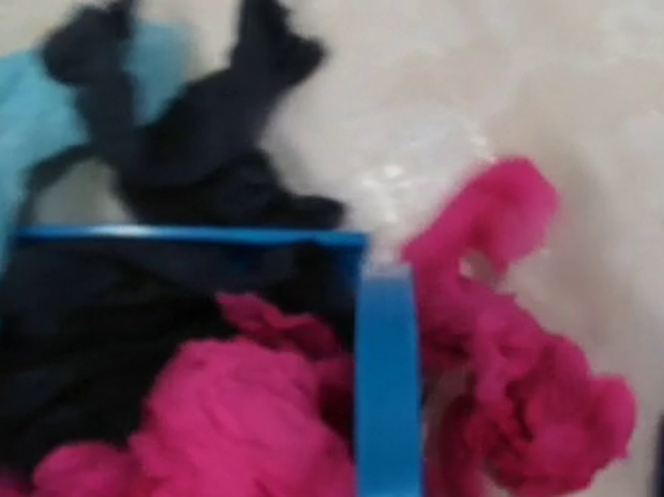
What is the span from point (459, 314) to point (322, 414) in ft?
0.140

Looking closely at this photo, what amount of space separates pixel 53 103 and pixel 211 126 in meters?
0.034

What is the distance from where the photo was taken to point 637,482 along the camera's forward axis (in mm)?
214

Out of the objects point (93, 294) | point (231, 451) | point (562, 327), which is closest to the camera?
point (231, 451)

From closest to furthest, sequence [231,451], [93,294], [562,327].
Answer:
1. [231,451]
2. [93,294]
3. [562,327]

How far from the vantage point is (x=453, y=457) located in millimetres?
207

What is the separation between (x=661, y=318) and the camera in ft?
0.718

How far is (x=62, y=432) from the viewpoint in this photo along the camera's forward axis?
184 mm

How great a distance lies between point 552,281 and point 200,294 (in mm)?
80

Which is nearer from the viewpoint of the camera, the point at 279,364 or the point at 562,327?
the point at 279,364

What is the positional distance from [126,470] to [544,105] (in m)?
0.126

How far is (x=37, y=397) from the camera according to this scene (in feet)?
0.612

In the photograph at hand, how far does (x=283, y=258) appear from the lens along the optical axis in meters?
0.202

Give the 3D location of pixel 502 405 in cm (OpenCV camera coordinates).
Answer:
(3.3, 3.0, 18.9)

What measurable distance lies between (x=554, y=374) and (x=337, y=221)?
57mm

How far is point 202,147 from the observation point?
20.2 cm

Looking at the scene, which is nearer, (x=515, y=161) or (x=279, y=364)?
(x=279, y=364)

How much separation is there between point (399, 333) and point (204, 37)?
0.109 meters

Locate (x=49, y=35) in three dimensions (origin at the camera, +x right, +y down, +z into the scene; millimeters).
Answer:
(-60, -45, 204)

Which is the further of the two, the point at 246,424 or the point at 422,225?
the point at 422,225

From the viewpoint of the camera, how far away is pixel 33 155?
0.202 metres

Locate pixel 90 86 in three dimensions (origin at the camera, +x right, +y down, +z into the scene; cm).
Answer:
(-4.9, -3.3, 19.8)

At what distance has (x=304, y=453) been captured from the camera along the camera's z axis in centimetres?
15.9
